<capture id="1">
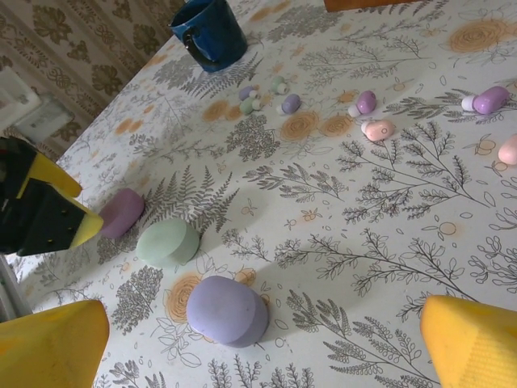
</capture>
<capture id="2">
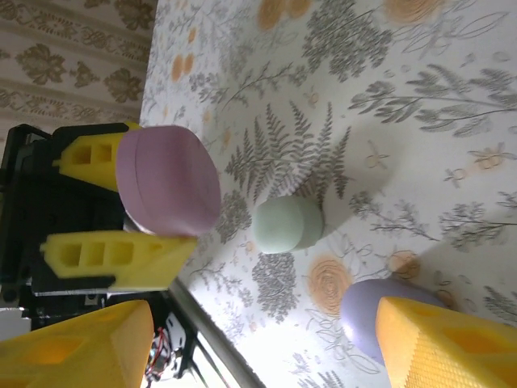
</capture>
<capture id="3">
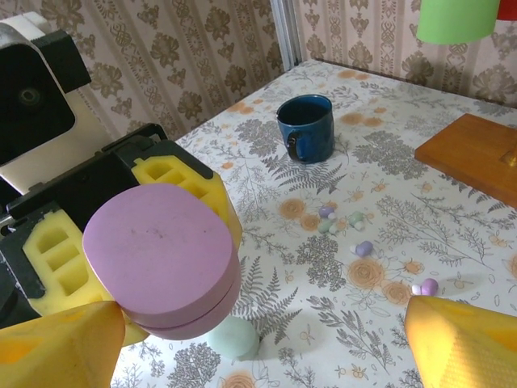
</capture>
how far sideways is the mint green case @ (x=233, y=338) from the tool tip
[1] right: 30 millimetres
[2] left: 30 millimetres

2

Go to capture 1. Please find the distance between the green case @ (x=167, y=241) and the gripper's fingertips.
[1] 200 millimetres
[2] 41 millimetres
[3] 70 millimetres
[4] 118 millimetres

1

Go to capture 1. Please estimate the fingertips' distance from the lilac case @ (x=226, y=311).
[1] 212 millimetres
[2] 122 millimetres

2

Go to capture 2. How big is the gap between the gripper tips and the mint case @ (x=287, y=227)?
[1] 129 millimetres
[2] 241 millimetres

1

